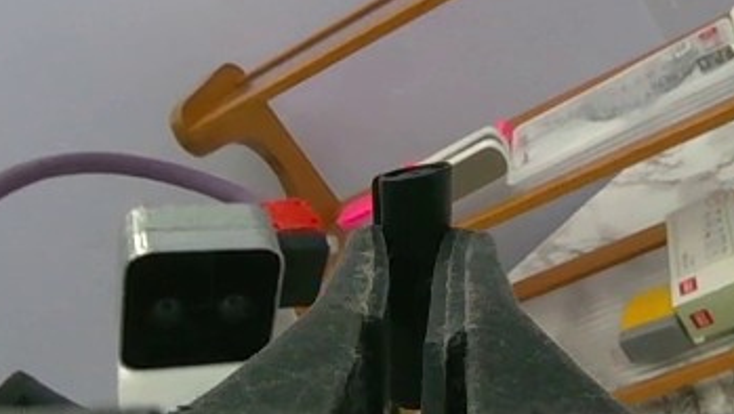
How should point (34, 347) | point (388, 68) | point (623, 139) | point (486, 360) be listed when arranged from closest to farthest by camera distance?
1. point (486, 360)
2. point (623, 139)
3. point (34, 347)
4. point (388, 68)

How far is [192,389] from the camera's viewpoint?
0.262 metres

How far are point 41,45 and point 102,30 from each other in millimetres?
47

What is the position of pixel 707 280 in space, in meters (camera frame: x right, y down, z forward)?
(0.219, 0.048, 0.571)

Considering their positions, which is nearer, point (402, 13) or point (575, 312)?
point (402, 13)

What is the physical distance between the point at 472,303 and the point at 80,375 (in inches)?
28.78

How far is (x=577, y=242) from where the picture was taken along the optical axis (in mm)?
813

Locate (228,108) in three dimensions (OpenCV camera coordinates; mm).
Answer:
(-94, -69, 644)

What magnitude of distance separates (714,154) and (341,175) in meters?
0.336

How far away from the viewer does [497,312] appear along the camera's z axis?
0.105 meters

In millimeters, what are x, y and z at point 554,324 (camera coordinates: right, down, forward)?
(150, 93, 724)

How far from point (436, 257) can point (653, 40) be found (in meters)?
0.855

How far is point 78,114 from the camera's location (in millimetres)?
752

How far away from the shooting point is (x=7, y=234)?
0.749 meters

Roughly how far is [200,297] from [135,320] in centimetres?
1.8

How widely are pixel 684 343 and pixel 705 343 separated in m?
0.013

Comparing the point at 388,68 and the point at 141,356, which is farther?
the point at 388,68

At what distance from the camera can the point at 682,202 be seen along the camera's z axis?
762mm

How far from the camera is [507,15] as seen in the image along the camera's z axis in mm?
862

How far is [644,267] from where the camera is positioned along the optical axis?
694mm

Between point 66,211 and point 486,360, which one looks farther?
point 66,211

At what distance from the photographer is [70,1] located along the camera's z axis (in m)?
0.736

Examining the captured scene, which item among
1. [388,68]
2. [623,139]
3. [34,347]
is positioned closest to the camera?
[623,139]
